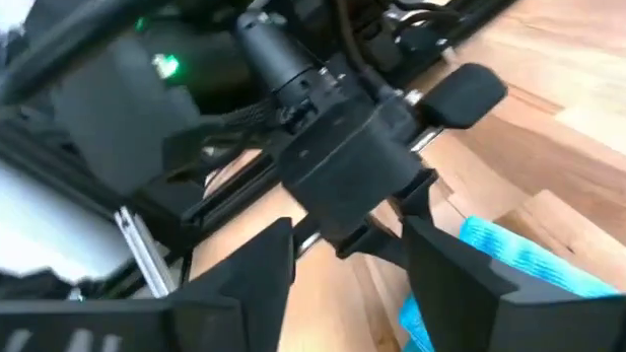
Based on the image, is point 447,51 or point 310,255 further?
point 447,51

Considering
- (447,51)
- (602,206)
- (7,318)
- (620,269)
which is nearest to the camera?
(7,318)

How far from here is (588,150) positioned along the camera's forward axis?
20.8 cm

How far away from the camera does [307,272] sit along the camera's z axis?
29.8cm

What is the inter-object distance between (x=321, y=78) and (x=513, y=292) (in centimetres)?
13.6

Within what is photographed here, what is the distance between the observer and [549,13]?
31.9 cm

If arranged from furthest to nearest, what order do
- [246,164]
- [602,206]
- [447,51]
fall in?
[246,164] > [447,51] > [602,206]

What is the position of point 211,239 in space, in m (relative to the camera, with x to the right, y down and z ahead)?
(-0.139, 0.088, 0.453)

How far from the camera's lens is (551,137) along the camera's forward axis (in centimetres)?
23.0

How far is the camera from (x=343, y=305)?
25.1 centimetres

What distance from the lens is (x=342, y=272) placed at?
27.3 cm

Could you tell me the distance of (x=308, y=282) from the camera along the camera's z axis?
0.951 ft

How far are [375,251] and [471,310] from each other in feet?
0.407

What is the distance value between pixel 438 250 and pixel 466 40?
37.7 centimetres

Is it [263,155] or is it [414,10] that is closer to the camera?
[414,10]

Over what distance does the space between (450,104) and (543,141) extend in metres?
0.115

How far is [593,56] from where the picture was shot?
25.4 cm

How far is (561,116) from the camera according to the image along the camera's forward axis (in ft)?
0.776

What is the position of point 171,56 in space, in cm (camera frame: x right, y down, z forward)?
(-5.3, -4.5, 12.3)

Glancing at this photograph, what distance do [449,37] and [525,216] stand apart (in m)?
0.247

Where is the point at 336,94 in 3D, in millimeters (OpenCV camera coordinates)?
(12, -41, 164)

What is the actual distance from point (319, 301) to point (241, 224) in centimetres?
19.1

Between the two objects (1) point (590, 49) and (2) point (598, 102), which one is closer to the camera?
(2) point (598, 102)
